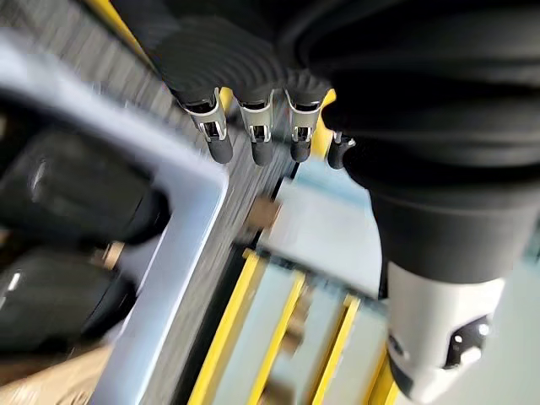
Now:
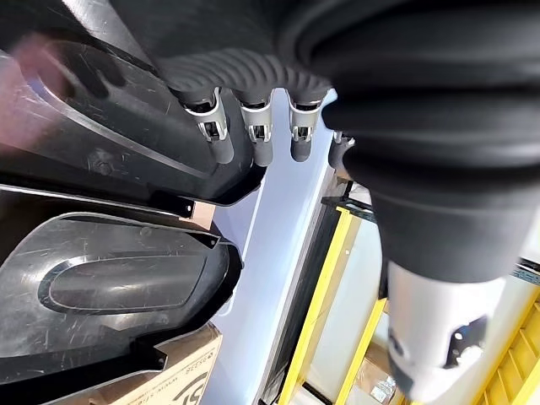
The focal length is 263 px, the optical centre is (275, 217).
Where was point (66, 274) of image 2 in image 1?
out of view
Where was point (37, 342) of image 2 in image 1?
out of view
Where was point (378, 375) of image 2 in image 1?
out of view
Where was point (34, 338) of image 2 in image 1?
out of view
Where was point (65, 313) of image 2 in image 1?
out of view
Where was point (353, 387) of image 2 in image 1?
out of view
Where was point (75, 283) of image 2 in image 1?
out of view
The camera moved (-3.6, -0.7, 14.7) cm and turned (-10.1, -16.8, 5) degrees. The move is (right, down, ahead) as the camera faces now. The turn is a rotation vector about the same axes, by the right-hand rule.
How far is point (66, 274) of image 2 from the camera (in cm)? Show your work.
Match in image 1: out of view, so can't triangulate
Depth ~ 21.4 cm
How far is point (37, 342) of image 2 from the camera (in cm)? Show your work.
Match in image 1: out of view, so can't triangulate
Depth ~ 20.9 cm
